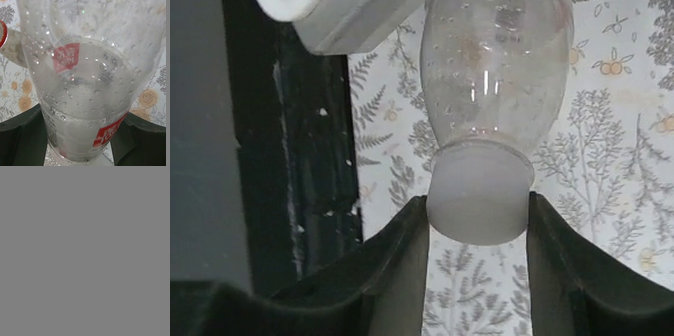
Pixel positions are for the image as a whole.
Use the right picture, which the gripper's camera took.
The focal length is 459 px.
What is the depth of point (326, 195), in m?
0.425
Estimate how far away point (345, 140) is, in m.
0.419
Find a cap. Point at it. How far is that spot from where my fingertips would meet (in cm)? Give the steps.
Where the fingertips would meet: at (479, 205), depth ≈ 14.9 cm
Cap: at (481, 194), depth ≈ 13.5 cm
Ahead = object depth − fingertip depth = 13.5 − 14.9 = -1.4 cm
Right of the fingertips ≈ 0.1 cm
Down from the fingertips ≈ -0.5 cm
Straight-line distance = √(ahead² + right² + down²) = √((-1.4)² + 0.1² + (-0.5)²) = 1.5 cm
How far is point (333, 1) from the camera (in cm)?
12.9
